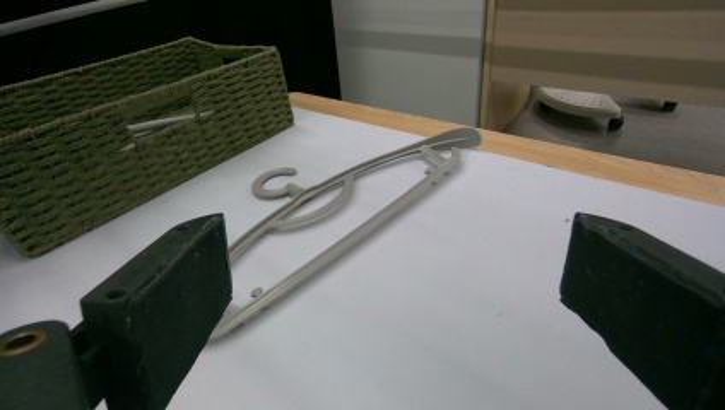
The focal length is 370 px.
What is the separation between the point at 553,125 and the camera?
1.765m

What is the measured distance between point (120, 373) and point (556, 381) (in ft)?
0.804

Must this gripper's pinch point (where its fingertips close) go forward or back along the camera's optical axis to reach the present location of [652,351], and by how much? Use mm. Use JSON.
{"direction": "back", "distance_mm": 42}

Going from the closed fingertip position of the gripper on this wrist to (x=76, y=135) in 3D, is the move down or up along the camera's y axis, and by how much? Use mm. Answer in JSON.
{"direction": "up", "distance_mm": 78}

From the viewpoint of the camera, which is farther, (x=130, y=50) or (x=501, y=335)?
(x=130, y=50)

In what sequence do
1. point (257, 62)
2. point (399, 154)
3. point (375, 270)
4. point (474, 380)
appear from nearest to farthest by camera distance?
point (474, 380), point (375, 270), point (399, 154), point (257, 62)

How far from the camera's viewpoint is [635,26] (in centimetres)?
111.3

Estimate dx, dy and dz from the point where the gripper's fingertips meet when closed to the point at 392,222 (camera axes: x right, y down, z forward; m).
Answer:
(0.021, 0.012, 0.257)

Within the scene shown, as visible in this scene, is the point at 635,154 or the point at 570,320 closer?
the point at 570,320

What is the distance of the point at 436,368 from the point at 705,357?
201 millimetres

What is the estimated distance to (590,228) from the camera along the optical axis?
0.083m

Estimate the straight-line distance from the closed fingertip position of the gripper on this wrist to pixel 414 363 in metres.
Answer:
0.171

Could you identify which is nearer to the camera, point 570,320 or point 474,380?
point 474,380

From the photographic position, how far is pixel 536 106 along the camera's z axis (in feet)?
6.375

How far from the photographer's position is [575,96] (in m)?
1.715

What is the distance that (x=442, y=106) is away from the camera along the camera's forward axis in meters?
1.632

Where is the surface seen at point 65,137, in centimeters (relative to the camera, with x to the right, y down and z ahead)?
(-30.1, -6.8, 37.6)

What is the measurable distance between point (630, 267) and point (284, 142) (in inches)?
20.19

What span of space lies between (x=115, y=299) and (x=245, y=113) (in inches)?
19.70

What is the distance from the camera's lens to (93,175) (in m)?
0.403

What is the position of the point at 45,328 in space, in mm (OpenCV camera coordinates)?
(-51, 20, 60)

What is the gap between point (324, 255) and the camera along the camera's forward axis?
332mm

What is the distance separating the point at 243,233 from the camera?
38.3 centimetres

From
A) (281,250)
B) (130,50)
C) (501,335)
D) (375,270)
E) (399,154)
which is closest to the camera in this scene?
(501,335)

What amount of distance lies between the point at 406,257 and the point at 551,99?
5.740 ft

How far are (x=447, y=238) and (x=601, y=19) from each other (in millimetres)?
1217

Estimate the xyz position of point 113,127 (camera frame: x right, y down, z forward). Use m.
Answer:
(-0.272, -0.085, 0.404)
